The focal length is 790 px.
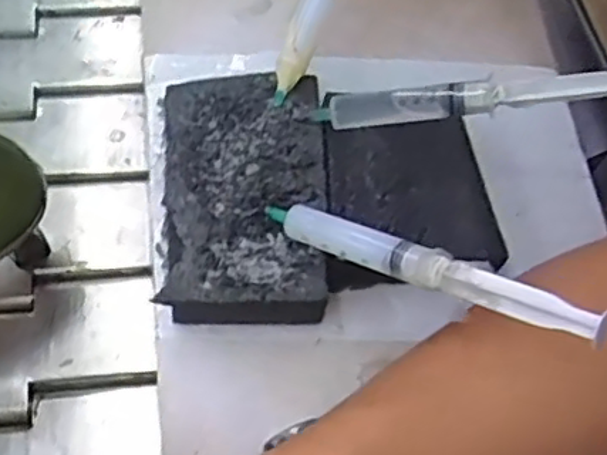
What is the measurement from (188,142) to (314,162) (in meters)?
0.065

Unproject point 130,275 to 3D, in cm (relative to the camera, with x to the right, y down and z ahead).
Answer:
(-10.1, 2.8, 46.1)

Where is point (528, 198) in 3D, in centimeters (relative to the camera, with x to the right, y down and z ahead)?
(12.7, -1.6, 45.1)

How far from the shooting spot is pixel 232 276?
0.378 meters

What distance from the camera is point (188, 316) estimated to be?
15.41 inches

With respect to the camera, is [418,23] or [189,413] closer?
[189,413]

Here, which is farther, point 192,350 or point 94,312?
point 94,312

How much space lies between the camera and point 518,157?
45.4 cm

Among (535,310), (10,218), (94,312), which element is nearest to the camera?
(535,310)

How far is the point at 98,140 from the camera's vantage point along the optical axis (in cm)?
49.3

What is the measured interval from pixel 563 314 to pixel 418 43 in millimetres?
244

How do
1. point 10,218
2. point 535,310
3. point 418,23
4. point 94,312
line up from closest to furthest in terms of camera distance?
point 535,310
point 10,218
point 94,312
point 418,23

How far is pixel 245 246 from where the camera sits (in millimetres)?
386

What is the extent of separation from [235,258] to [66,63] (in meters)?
0.217

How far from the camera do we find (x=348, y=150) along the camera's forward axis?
1.345ft

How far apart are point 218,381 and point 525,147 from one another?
0.218 m

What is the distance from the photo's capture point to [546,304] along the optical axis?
30.2 centimetres

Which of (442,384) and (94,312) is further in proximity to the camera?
(94,312)

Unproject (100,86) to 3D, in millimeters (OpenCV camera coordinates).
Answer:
(-132, -92, 513)

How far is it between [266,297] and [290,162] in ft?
0.242

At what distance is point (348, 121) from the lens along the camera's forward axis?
40.6cm

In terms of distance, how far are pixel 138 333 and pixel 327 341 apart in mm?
114

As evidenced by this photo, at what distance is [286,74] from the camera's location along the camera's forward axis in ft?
1.362
